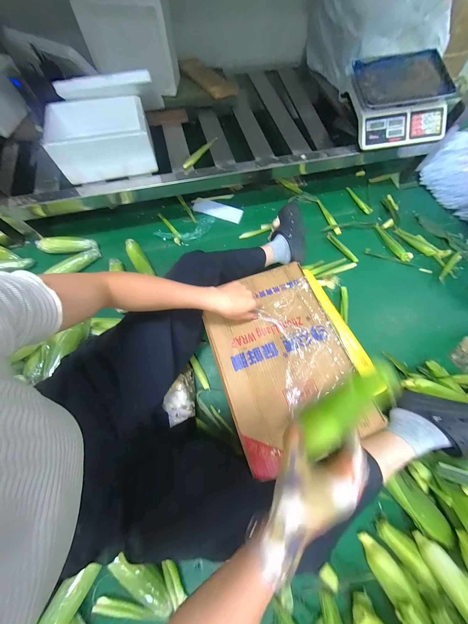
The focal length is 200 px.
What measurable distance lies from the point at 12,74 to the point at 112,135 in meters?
0.471

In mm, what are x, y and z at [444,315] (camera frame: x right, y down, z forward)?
(775, 13, 742)

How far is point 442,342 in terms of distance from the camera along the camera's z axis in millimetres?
704

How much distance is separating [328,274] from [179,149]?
0.853 m

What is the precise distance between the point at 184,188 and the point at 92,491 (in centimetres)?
86.0

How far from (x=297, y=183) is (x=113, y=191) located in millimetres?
795

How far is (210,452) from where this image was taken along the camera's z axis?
0.462m

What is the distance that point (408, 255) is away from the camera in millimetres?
811

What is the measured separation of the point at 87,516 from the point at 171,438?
0.531 ft

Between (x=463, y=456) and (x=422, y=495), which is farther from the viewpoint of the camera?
(x=422, y=495)

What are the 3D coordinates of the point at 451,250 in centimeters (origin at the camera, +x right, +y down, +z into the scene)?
(90.3, -25.5, 83.6)

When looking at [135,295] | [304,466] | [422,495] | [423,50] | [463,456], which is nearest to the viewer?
[304,466]

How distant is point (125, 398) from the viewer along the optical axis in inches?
17.05

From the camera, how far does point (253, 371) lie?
18.09 inches

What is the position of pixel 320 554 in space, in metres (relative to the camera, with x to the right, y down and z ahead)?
(0.140, 0.393, 0.325)

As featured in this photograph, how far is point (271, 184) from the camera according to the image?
95.3 centimetres

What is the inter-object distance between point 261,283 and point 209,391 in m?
0.366

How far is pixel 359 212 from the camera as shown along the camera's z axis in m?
0.928

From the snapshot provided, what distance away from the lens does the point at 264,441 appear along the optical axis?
0.406 metres

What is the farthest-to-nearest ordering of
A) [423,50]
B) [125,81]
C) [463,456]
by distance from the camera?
[423,50] > [125,81] > [463,456]

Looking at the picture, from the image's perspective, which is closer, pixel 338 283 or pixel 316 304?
pixel 316 304

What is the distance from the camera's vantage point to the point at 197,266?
1.720 feet

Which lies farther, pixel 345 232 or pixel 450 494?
pixel 345 232
